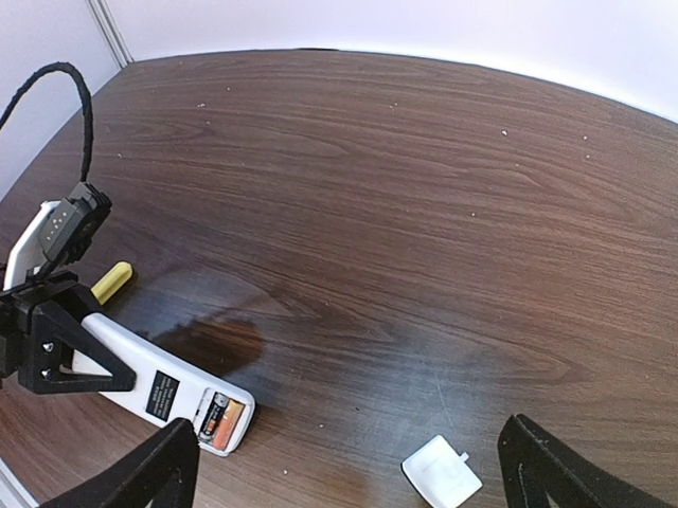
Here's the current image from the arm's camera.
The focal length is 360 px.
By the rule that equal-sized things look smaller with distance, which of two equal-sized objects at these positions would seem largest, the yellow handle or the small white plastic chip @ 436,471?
the small white plastic chip
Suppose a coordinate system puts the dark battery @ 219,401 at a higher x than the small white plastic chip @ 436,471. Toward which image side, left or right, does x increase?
left
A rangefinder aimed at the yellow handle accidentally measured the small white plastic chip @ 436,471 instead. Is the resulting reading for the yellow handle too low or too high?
too low
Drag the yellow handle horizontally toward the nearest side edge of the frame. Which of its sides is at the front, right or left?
left
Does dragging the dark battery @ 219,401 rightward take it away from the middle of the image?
no
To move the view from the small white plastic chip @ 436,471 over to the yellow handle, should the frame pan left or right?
left
